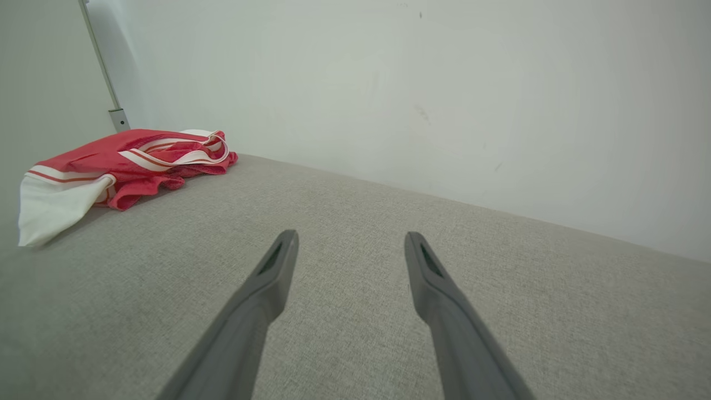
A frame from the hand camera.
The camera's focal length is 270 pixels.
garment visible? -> yes
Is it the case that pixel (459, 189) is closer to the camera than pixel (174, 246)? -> no
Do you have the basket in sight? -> no
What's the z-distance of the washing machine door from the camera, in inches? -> The camera can't see the washing machine door from here.
